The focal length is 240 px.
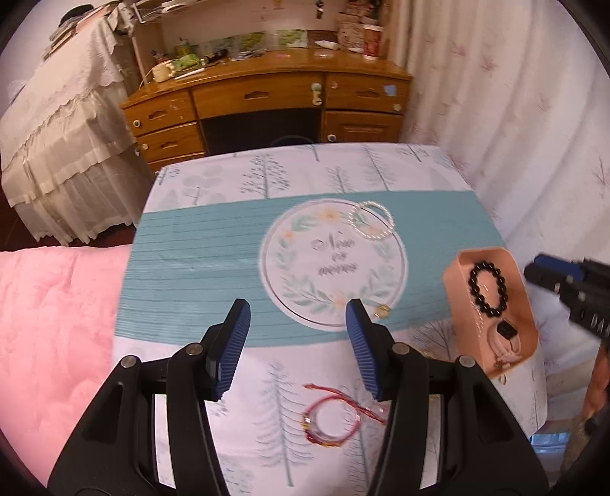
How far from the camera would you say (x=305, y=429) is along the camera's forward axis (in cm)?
19.2

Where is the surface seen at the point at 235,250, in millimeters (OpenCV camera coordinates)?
(-90, 15, 322)

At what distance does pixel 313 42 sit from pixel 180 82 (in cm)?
75.6

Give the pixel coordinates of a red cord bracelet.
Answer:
(331, 422)

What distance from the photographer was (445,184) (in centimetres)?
39.7

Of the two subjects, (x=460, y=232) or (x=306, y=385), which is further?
(x=460, y=232)

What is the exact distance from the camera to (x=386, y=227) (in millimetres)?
339

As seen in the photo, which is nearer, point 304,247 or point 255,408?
point 255,408

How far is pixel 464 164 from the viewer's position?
22.98 inches

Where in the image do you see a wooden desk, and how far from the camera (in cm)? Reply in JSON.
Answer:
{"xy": [267, 99], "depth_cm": 75.1}

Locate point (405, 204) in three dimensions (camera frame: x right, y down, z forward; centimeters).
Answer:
(17.9, -6.0, 36.5)

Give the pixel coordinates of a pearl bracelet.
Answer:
(372,221)

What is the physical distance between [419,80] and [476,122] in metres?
0.34

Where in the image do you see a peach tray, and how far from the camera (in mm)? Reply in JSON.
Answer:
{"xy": [454, 275], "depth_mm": 257}

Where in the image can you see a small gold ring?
(382, 311)

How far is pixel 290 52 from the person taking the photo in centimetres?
83.8

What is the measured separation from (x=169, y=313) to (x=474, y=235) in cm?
49.2

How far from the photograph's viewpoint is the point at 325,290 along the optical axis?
28.7cm

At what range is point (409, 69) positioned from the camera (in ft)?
2.25

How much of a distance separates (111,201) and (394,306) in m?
1.32

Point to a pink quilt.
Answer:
(53,328)

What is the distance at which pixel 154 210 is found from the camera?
1.226 ft

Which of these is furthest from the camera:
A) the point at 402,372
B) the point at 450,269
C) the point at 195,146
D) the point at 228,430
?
the point at 195,146
